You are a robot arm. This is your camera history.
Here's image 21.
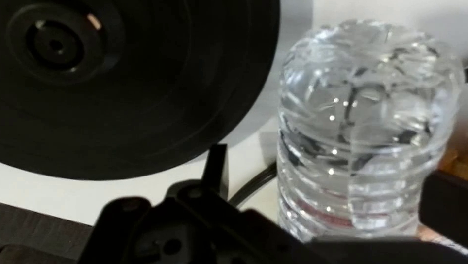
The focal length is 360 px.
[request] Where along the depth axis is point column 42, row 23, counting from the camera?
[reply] 0.110 m.
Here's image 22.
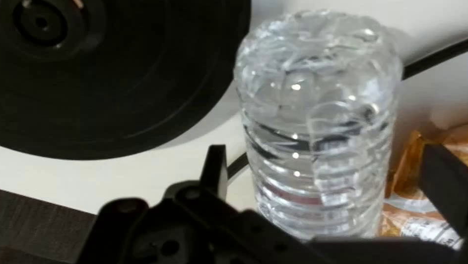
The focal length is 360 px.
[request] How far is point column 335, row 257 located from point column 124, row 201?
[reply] 0.062 m.
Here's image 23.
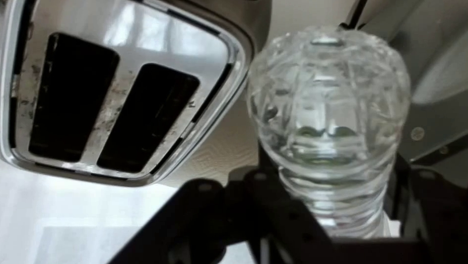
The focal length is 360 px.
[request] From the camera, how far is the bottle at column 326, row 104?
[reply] 0.138 m.
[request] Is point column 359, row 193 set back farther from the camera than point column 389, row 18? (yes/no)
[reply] No.
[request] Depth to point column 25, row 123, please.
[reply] 0.249 m.
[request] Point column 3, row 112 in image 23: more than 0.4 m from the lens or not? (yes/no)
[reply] No.
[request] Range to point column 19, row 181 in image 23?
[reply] 0.610 m.
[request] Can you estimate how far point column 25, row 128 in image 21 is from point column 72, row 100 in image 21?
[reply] 0.025 m.
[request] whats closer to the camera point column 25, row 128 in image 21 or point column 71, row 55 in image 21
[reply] Point column 71, row 55 in image 21.
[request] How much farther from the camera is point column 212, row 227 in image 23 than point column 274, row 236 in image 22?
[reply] 0.027 m.
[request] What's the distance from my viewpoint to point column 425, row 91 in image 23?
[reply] 0.301 m.
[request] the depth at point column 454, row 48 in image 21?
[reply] 0.161 m.
